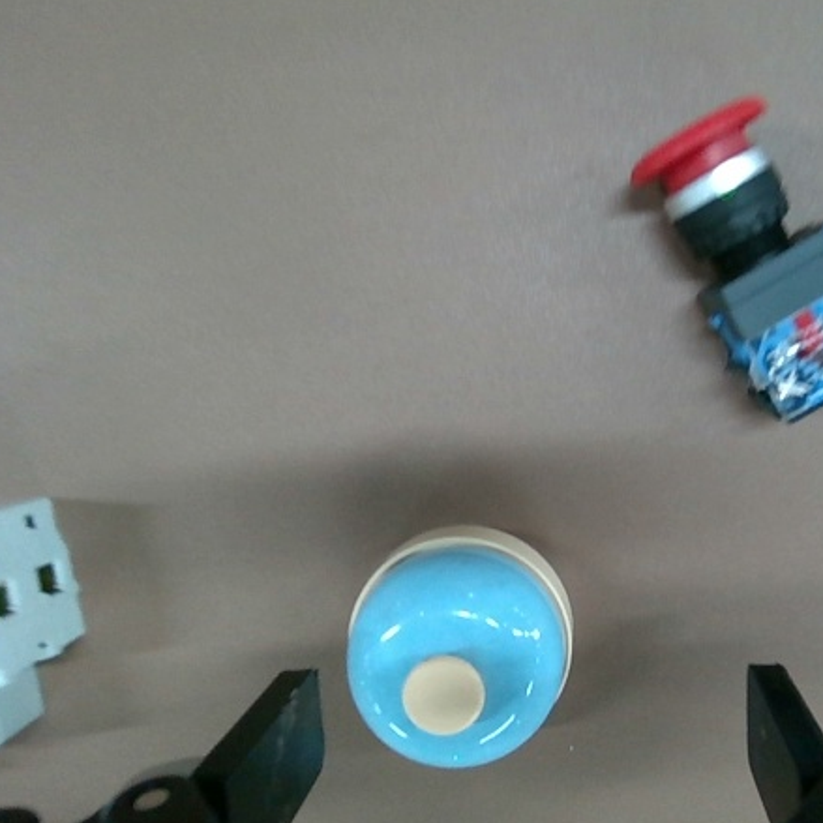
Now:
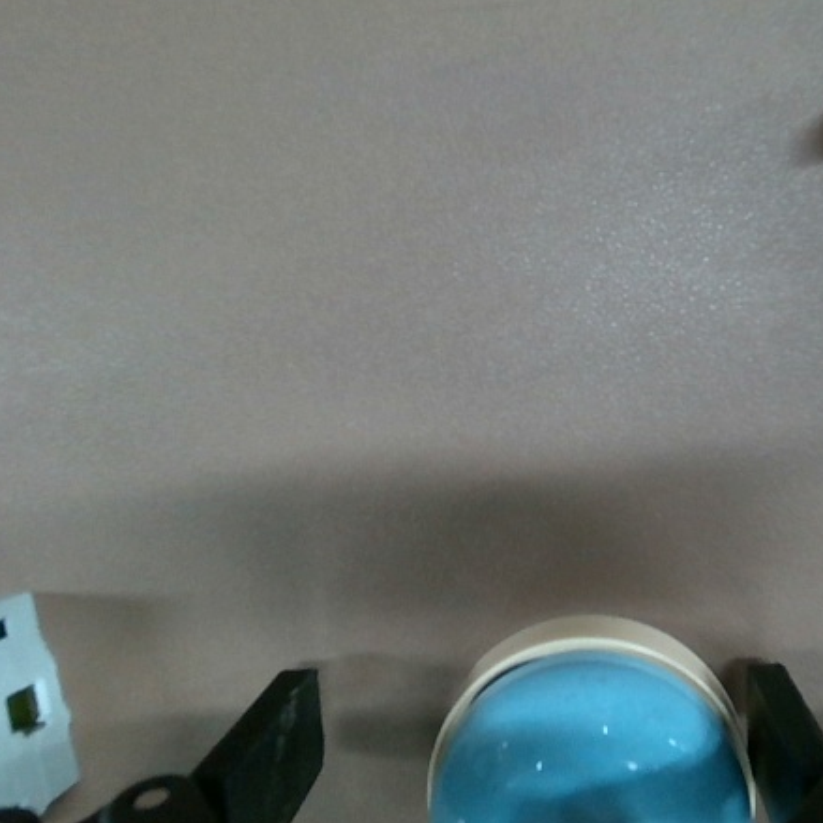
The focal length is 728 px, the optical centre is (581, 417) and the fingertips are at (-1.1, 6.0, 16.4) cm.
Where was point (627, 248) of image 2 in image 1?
[489, 268]
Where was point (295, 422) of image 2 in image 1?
[249, 382]
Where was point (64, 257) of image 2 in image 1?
[77, 253]
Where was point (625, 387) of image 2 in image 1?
[484, 365]
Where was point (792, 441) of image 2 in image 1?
[600, 409]
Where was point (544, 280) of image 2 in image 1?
[432, 289]
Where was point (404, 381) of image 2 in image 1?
[330, 355]
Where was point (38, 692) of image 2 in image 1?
[56, 569]
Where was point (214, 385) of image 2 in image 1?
[191, 354]
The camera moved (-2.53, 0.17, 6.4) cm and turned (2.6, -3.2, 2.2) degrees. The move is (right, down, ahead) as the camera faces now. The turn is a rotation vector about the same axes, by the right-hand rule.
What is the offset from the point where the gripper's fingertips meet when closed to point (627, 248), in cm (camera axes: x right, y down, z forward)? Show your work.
Match in image 1: (489, 268)
Lens distortion: small
Corrected for the turn = (489, 268) rotated by (-2.6, 3.2, -2.2) degrees = (526, 306)
Parallax in x = 526 - 627 = -101 px
Pixels from centre = 526 - 581 = -55 px
Depth = (focal length × move right - pixels from centre × move ahead) / parallax = (728 × (-2.53) - (-55) × 6.4) / (-101) = (-1841.84 - (-352)) / (-101) = -1489.84 / (-101) = 14.8 cm
Right of the camera = (x - centre x) × depth / focal length = (627 - 581) × 14.8 / 728 = 0.9 cm
Down from the camera = (y - centre y) × depth / focal length = (248 - 417) × 14.8 / 728 = -3.4 cm
From the fingertips = (right, down, depth) - fingertips = (0.9, -3.4, 14.8) - (-1.1, 6.0, 16.4) = (2.0, -9.4, -1.6) cm
Between the fingers? no
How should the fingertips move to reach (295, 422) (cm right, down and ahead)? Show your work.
Match in image 1: (249, 382)
Lens distortion: small
Corrected for the turn = (249, 382) rotated by (-2.6, 3.2, -2.2) degrees = (297, 427)
Parallax in y = 427 - 422 = 5 px, too small to triangulate
Estimated depth ≈ 14.8 cm
Right of the camera = (x - centre x) × depth / focal length = (295 - 581) × 14.8 / 728 = -5.8 cm
Down from the camera = (y - centre y) × depth / focal length = (422 - 417) × 14.8 / 728 = 0.1 cm
From the fingertips = (right, down, depth) - fingertips = (-5.8, 0.1, 14.8) - (-1.1, 6.0, 16.4) = (-4.7, -5.9, -1.6) cm
Between the fingers? no
